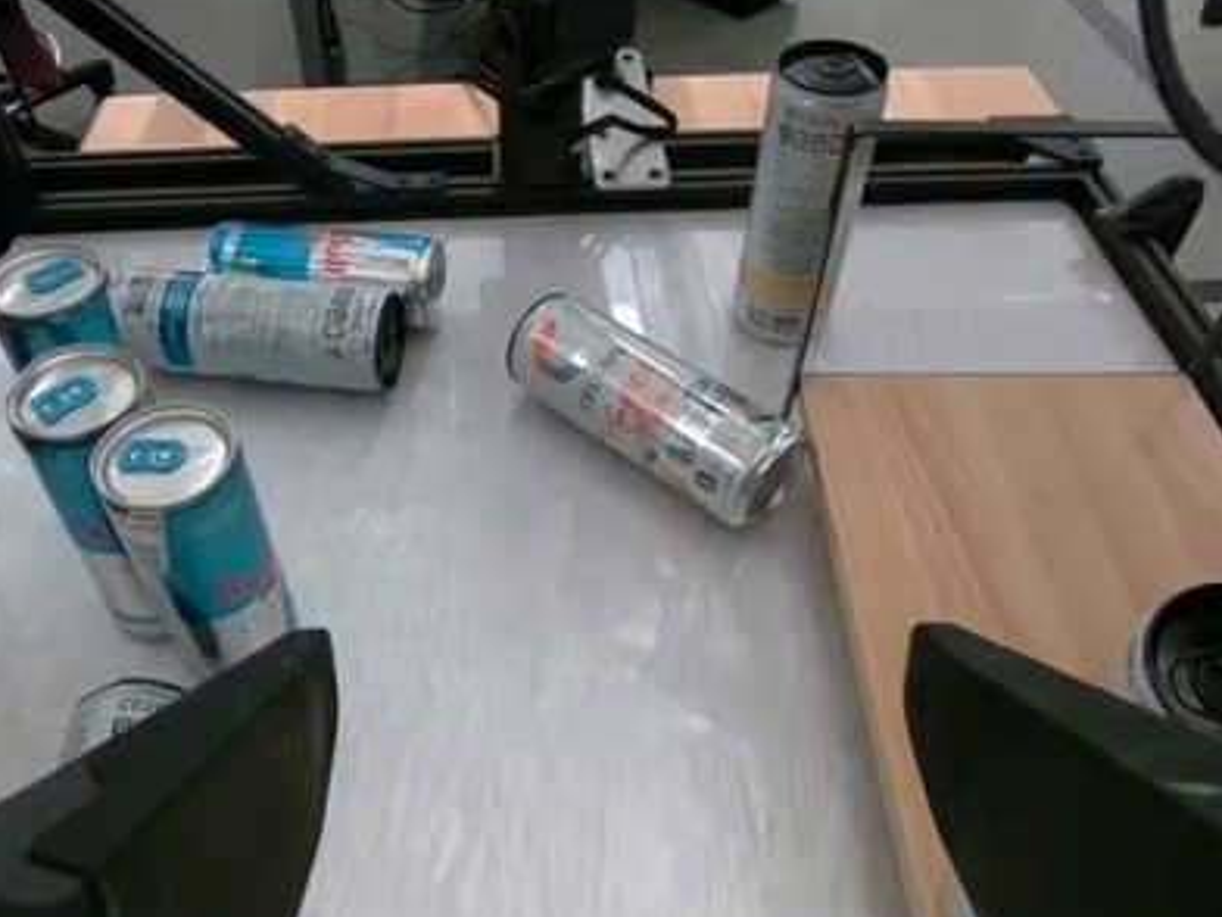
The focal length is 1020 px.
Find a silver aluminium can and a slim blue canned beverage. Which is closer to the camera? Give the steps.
Silver aluminium can: at (235, 329), depth ≈ 54.2 cm
Slim blue canned beverage: at (173, 475), depth ≈ 35.7 cm
Depths: 35.7 < 54.2
Closer: slim blue canned beverage
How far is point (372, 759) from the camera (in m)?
0.43
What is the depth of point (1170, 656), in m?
0.23
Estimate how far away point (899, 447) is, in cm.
47.9
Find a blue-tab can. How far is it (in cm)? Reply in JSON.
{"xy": [82, 385], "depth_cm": 38.5}
